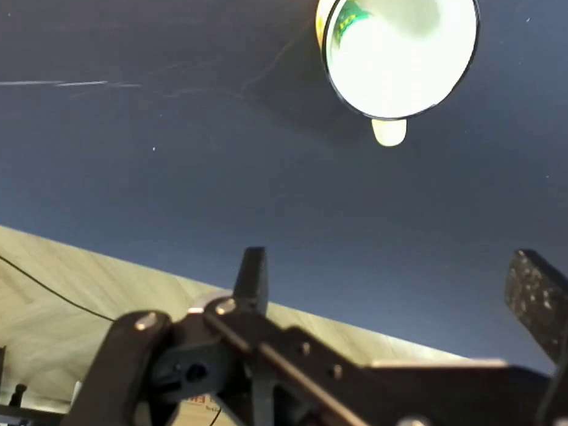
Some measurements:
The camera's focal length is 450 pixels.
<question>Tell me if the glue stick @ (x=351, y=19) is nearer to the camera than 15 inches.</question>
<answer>yes</answer>
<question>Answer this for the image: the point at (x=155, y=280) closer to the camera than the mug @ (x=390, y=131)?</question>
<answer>no</answer>
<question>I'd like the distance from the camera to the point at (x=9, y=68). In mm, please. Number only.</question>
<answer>349</answer>
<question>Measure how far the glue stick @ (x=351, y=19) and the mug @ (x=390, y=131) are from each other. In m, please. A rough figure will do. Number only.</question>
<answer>0.08</answer>
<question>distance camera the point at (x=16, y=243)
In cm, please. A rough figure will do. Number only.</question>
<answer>131</answer>
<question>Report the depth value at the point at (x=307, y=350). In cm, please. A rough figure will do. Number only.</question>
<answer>9</answer>
